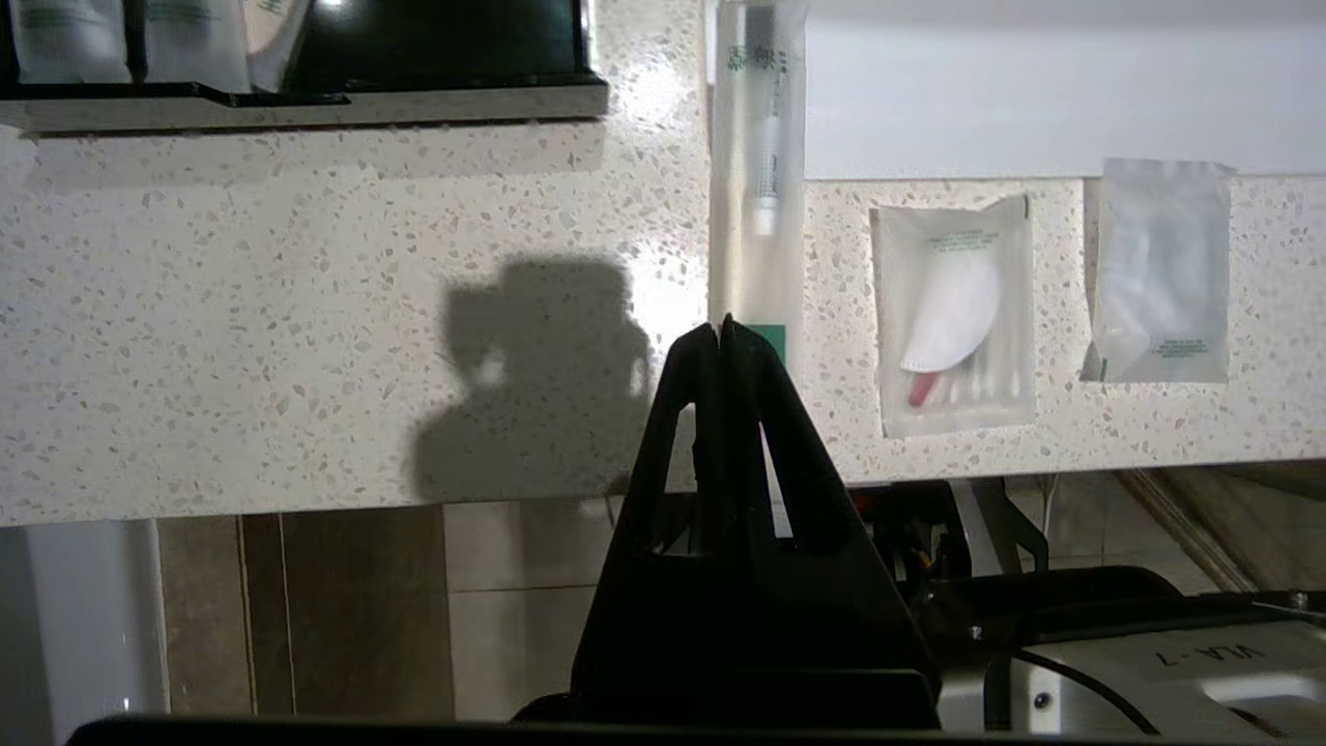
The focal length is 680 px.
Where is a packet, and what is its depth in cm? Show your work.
Position in the image: (950, 252)
Opposite edges: (950, 209), (960, 429)
Apparent size = √((960 - 950)² + (429 - 209)²) = 220 px
Physical size ≈ 9.2 cm
Depth = focal length · physical size / apparent size = 680 · 9.2 / 220 = 28.4 cm
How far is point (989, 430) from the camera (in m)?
0.29
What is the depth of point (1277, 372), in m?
0.30
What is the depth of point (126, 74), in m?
0.24
